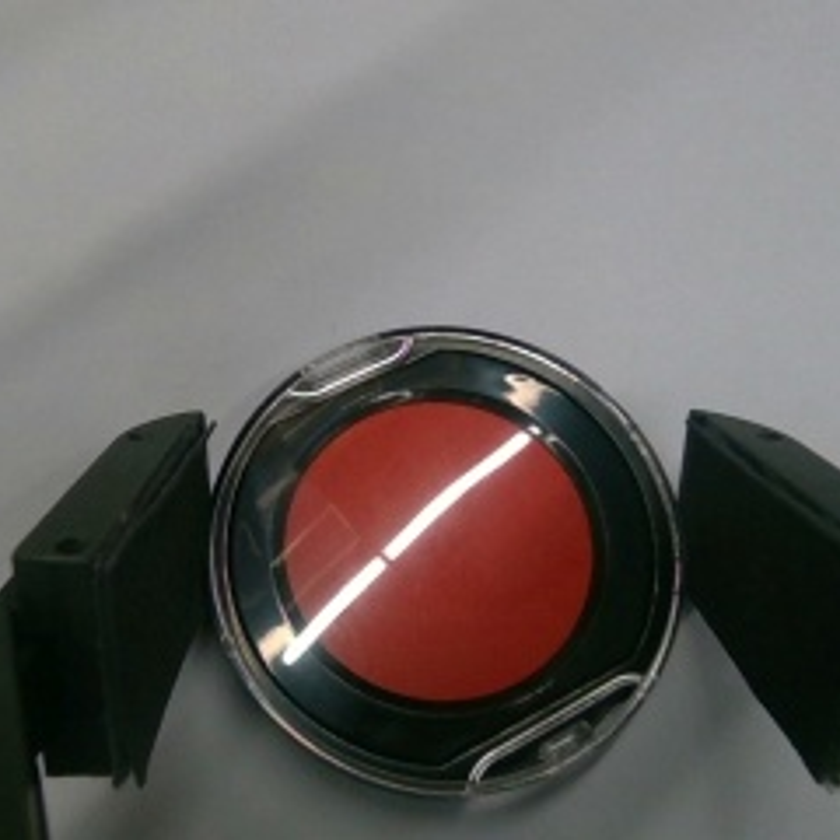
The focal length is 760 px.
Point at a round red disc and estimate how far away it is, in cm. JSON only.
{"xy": [435, 558], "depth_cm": 8.4}
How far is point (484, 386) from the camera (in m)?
0.093
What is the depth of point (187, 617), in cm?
8.5
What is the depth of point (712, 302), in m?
0.127
